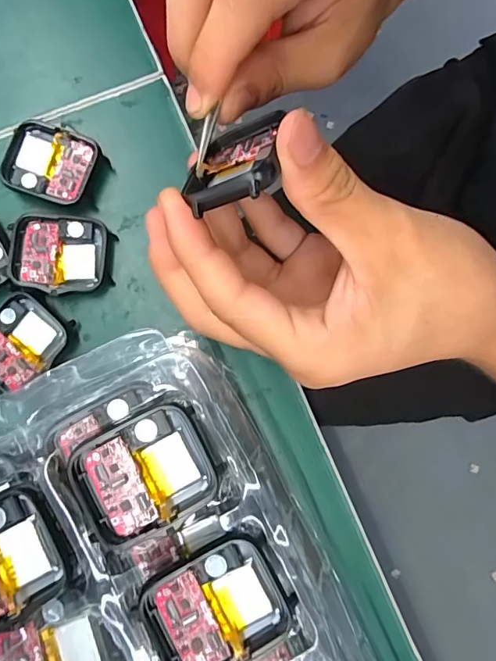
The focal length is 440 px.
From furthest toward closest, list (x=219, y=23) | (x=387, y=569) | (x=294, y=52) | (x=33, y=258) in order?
(x=387, y=569), (x=33, y=258), (x=294, y=52), (x=219, y=23)

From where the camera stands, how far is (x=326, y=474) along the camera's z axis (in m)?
0.221

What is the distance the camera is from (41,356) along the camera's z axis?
0.210m

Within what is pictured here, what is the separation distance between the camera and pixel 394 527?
0.972 m

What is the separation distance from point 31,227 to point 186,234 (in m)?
0.103

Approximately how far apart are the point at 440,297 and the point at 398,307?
0.015m

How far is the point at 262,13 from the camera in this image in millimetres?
144

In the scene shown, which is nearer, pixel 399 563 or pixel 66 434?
pixel 66 434

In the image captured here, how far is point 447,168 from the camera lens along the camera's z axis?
355mm

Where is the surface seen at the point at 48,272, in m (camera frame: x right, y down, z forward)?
(-0.095, -0.028, 0.208)

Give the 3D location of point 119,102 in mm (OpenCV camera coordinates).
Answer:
(-68, -120, 225)

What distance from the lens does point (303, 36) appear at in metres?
0.173

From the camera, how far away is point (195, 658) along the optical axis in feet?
0.490

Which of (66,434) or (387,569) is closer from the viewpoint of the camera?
(66,434)

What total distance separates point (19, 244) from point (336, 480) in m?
0.190

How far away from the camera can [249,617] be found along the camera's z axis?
15.3cm

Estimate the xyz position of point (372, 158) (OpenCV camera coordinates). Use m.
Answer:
(0.105, -0.145, 0.367)

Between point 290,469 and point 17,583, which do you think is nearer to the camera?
point 17,583

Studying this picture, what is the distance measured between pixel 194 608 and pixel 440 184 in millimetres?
345

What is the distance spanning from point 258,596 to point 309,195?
134 mm

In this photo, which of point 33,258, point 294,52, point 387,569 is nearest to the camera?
point 294,52

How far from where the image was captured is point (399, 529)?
0.968 meters

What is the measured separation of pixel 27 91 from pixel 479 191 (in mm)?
326
